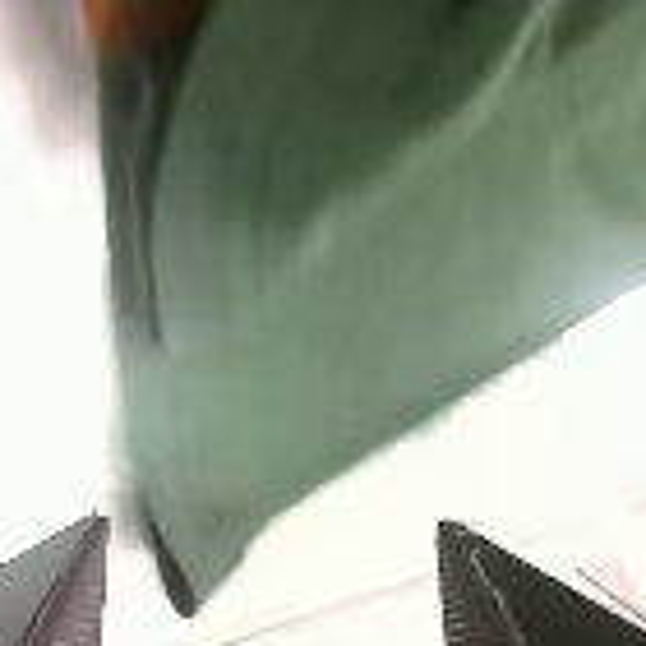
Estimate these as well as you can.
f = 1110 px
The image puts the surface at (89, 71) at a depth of 8.1 inches.
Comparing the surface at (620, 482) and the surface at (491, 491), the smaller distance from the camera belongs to the surface at (491, 491).
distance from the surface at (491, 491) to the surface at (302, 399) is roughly 5.0 inches
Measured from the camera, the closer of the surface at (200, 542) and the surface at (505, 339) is the surface at (200, 542).
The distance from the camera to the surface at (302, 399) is 11.6 inches.
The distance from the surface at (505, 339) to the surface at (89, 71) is 7.3 inches.
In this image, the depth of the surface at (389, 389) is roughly 12.6 inches.
